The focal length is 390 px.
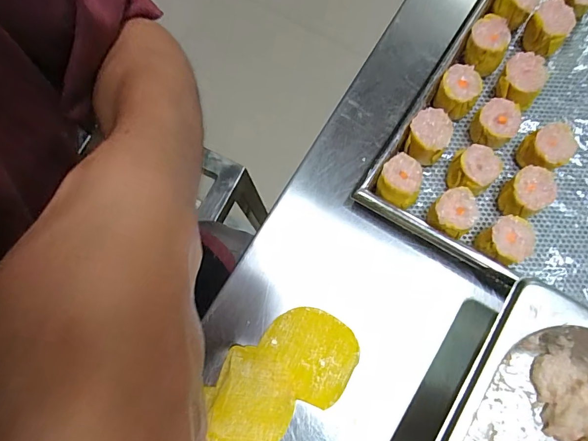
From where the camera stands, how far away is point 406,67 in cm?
37.9

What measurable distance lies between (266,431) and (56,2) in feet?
0.985

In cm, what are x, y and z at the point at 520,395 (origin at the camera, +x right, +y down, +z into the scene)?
(18.0, 13.8, 28.0)

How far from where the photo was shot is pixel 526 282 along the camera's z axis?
0.245 m

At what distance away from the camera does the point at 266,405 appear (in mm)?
294

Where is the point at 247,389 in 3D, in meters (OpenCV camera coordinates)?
(-0.035, 0.133, 0.299)

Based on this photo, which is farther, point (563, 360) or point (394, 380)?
point (394, 380)

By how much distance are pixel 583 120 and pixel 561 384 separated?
0.236m

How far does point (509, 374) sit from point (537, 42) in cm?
29.0

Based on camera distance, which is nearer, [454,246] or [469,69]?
[454,246]

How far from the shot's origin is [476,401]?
0.225m

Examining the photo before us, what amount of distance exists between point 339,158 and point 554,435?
28.4cm

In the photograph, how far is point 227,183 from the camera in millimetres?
581

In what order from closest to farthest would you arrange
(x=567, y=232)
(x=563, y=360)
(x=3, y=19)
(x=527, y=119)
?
(x=3, y=19) → (x=563, y=360) → (x=567, y=232) → (x=527, y=119)

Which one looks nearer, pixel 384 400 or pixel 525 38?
pixel 525 38

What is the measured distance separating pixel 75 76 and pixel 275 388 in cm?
25.4

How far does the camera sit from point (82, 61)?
0.914 feet

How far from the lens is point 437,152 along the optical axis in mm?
319

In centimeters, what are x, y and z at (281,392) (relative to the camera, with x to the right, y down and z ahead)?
(-0.9, 13.5, 29.6)

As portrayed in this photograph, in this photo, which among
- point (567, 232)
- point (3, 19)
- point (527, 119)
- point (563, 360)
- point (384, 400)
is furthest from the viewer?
point (384, 400)

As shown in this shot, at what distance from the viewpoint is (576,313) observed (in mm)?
234

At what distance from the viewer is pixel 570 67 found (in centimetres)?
36.2
